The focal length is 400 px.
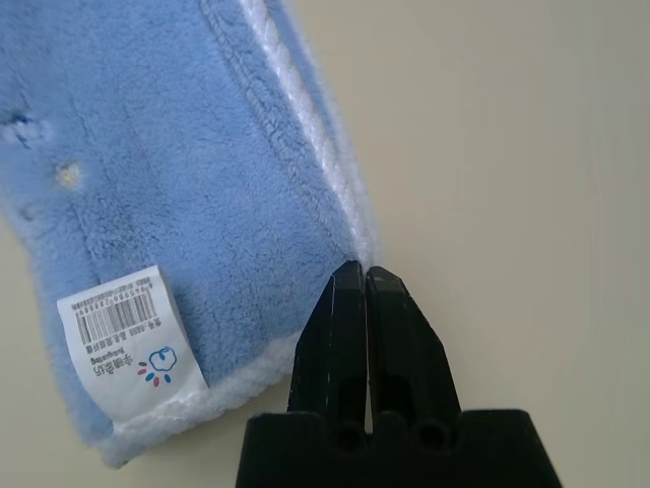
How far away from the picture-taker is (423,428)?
0.221 ft

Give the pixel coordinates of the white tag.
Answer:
[127, 347]

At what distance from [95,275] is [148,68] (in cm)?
7.7

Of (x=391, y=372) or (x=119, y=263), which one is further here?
(x=119, y=263)

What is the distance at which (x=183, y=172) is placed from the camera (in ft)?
0.464

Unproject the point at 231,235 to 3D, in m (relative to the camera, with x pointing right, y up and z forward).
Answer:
(-0.031, 0.003, 0.140)

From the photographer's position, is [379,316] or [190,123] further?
[190,123]

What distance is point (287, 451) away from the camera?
6.1 centimetres

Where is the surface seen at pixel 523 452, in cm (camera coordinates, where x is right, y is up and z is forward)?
(3.1, -3.2, 6.1)

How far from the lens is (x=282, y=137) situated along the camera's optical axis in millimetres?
144

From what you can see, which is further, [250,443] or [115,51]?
[115,51]

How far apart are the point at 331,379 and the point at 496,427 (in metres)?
0.031

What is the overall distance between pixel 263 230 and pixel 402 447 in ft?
0.307

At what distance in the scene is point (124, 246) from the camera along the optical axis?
0.133 m

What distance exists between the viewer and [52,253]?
0.129 meters

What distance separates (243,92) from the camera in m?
0.147

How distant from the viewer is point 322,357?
0.287 ft

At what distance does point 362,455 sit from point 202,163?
0.114 meters
